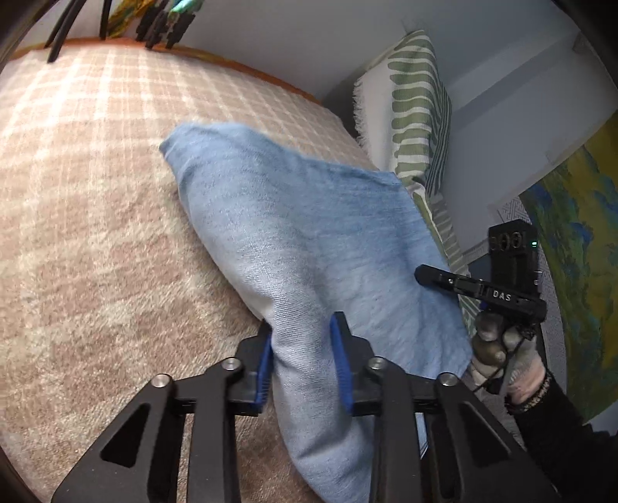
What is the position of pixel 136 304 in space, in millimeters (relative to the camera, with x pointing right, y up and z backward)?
(-102, -29, -116)

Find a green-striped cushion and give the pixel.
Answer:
(417, 116)

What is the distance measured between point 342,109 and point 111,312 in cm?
71.5

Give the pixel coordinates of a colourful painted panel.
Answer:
(579, 240)

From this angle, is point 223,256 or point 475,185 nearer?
point 223,256

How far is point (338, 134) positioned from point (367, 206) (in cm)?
32.8

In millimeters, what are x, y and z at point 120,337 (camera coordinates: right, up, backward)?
(-106, -47, -100)

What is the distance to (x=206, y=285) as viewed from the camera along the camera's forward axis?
15.4 centimetres

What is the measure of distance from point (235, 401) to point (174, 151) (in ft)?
0.489

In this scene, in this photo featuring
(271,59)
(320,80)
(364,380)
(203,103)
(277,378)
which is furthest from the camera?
(320,80)

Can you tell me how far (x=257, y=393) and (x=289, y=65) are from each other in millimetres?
623

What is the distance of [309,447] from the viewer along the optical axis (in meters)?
0.089

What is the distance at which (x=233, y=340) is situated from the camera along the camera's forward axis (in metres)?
0.148

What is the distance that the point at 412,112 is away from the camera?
0.501 meters

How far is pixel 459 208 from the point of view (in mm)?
1141

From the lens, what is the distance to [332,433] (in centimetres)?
9.3

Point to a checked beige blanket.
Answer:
(97,174)

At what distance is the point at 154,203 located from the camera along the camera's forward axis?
0.494 feet

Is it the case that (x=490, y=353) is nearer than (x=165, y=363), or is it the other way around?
(x=165, y=363)

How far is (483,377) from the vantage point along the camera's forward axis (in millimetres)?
230
